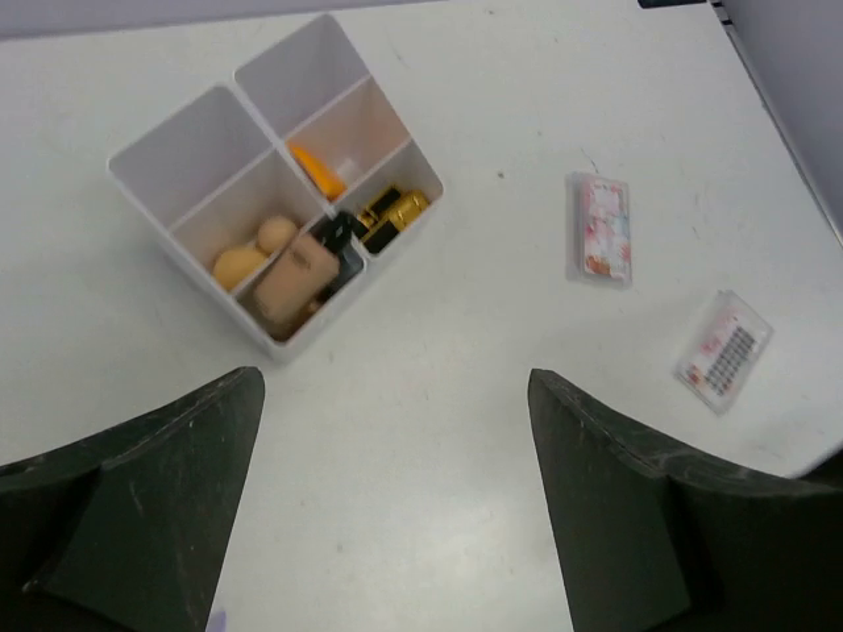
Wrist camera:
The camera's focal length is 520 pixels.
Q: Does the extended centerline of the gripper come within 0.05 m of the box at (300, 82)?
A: No.
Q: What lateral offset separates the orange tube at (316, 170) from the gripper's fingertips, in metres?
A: Left: 0.07 m.
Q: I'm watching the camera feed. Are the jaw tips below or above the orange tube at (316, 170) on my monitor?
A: Below.
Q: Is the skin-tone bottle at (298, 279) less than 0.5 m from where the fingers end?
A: Yes.
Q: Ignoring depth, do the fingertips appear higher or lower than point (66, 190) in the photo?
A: Lower.
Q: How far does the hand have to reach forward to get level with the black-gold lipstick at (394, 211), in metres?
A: 0.26 m.
